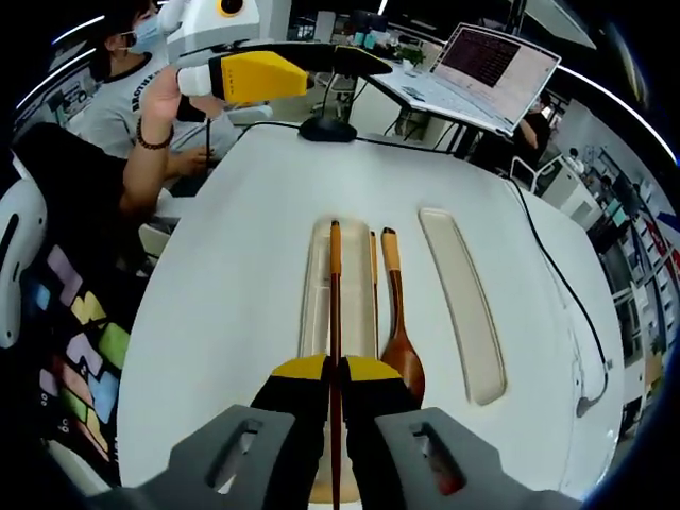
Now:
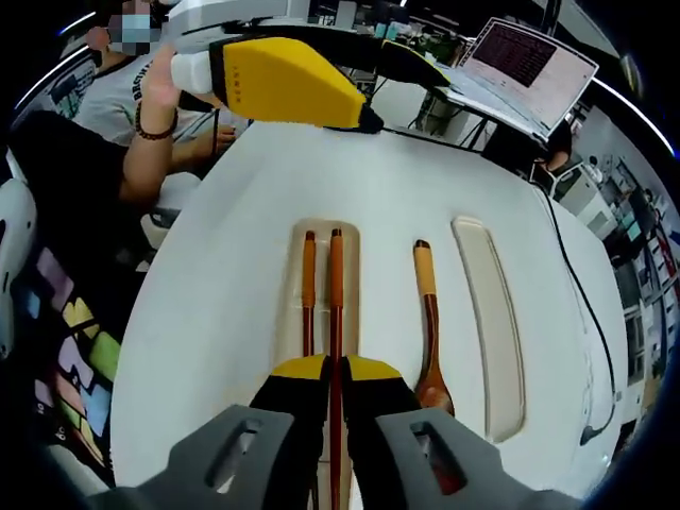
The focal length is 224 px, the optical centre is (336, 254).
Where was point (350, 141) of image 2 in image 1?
[326, 150]
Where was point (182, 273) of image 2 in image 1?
[186, 264]
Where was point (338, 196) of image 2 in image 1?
[316, 196]
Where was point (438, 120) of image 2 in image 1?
[418, 125]
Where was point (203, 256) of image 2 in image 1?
[204, 250]
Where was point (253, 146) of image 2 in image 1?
[242, 158]
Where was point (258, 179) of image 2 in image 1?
[248, 186]
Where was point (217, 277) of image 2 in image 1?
[217, 266]
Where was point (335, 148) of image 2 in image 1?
[313, 157]
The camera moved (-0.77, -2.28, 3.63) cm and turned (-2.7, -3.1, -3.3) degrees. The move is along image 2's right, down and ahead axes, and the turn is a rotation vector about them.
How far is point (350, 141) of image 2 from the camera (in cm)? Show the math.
In image 1: (326, 150)
Lens distortion: too large to triangulate
Estimated depth ≈ 28.3 cm
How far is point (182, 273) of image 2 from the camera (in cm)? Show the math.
In image 1: (186, 264)
Lens distortion: too large to triangulate
Estimated depth ≈ 15.3 cm
